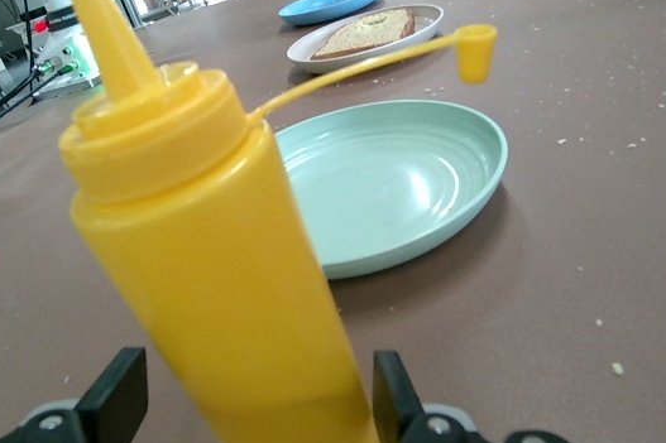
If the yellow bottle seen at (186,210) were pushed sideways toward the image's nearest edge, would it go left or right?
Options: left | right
left
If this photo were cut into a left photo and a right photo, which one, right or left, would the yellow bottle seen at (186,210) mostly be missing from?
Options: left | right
right
